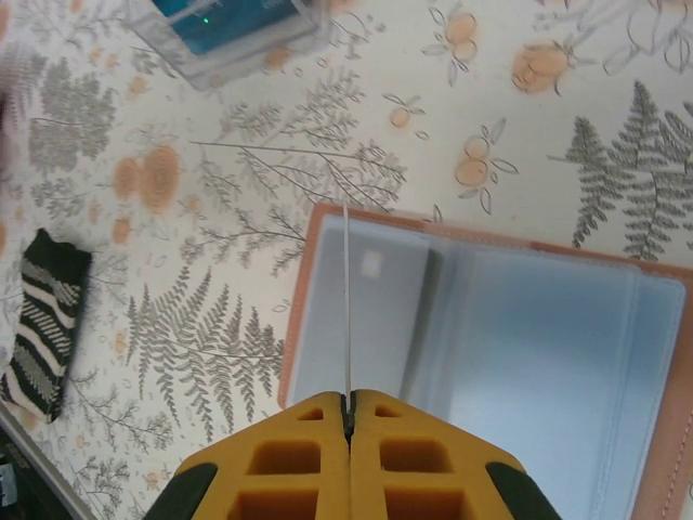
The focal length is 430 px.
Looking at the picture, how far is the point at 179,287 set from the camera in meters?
0.271

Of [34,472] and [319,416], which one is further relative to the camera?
[34,472]

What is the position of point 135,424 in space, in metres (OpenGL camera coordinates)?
(-0.145, -0.113, -0.291)

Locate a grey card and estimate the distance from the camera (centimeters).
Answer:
(379, 293), 18.1 centimeters

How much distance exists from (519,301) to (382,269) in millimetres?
55

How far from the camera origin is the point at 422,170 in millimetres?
182

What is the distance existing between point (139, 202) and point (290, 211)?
0.469 ft

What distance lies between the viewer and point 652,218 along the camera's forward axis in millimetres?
137

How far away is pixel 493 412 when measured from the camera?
15.7 cm

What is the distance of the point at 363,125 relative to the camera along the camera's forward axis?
20.0 cm

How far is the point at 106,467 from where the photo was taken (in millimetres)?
309

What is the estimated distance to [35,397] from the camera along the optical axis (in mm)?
345

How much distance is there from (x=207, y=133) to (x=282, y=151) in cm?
6.6

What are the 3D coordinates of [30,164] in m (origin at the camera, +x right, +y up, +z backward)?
(-0.305, 0.092, -0.407)

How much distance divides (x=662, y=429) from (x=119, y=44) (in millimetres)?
400

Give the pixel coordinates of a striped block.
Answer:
(43, 325)

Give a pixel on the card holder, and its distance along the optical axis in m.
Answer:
(509, 358), 0.154 m

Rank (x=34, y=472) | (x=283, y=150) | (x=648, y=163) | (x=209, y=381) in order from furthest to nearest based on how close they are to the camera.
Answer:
(x=34, y=472)
(x=209, y=381)
(x=283, y=150)
(x=648, y=163)

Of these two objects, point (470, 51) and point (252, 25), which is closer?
point (470, 51)

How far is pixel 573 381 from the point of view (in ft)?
0.470
